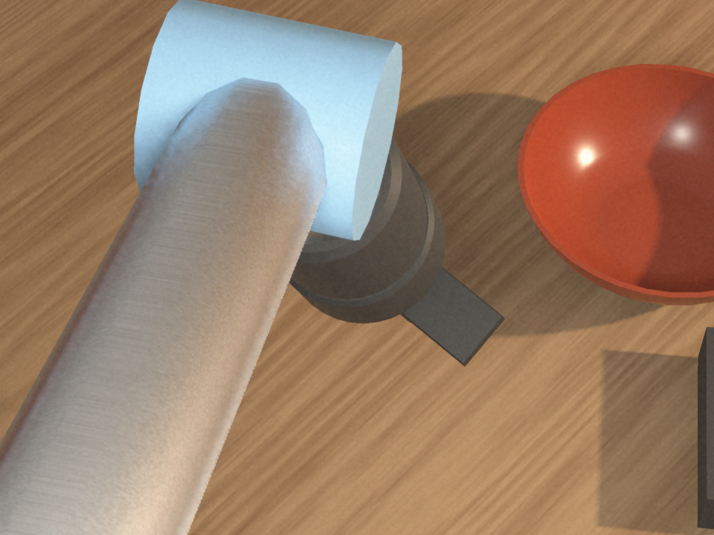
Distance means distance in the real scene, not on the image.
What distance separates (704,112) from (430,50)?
0.498ft

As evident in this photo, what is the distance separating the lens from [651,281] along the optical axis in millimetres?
974

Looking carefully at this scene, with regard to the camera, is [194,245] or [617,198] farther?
[617,198]

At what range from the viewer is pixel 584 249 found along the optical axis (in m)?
0.982

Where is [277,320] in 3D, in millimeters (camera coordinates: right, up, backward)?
(-38, -25, -959)

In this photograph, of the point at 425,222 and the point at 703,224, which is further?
the point at 703,224

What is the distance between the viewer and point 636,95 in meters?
1.012

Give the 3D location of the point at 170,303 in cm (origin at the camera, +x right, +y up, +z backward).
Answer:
(-4.3, -0.8, -46.6)

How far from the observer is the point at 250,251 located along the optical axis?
49.8cm

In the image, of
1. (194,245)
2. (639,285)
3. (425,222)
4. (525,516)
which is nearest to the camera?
(194,245)

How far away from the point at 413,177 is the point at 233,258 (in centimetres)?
21.4

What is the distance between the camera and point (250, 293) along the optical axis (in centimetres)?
49.0

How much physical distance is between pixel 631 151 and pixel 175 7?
47.9 centimetres

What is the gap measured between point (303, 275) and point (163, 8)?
43.1 cm

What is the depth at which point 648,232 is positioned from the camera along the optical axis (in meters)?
0.992

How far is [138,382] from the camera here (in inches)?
17.34

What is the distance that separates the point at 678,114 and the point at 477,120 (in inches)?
4.04

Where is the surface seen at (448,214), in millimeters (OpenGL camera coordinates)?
(45, 26, -1001)

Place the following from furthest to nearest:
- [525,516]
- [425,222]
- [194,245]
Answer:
[525,516], [425,222], [194,245]

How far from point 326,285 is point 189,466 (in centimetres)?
26.3

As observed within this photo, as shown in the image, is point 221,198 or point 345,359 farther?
point 345,359

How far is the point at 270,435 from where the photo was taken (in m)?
0.920

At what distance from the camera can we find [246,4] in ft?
3.557
